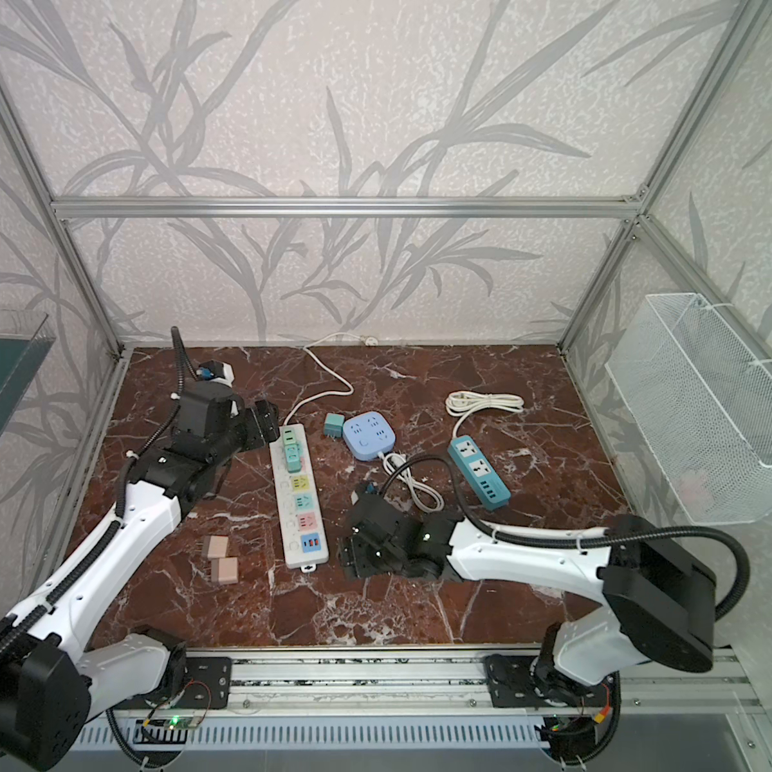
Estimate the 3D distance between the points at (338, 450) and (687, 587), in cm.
66.9
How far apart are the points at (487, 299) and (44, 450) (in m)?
1.079
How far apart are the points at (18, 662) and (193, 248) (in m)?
0.845
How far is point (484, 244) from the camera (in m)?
1.070
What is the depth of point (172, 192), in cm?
96.6
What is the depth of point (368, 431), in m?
1.041
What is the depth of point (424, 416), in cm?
111.0
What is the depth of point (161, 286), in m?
1.151
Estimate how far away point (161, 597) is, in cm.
85.2
